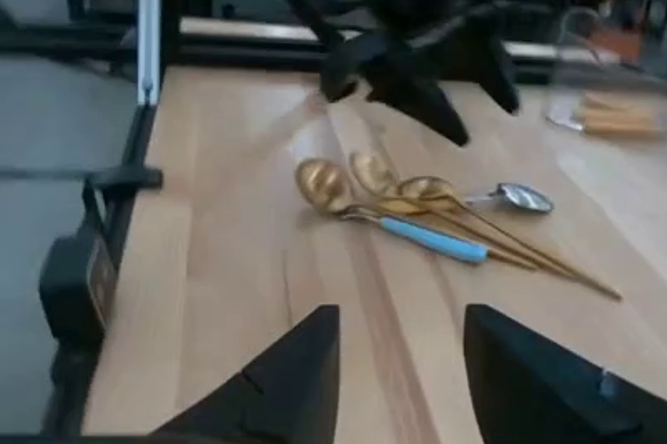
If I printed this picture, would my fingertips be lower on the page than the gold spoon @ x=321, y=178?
Yes
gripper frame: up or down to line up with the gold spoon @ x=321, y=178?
Down
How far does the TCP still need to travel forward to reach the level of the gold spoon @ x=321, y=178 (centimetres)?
32.4 cm
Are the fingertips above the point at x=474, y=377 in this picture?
Yes
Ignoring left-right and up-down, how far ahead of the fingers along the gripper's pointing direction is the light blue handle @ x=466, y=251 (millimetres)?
287 mm
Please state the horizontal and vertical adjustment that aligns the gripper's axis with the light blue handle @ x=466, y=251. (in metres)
Right: 0.076 m, then down: 0.104 m
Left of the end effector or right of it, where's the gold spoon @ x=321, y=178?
Left
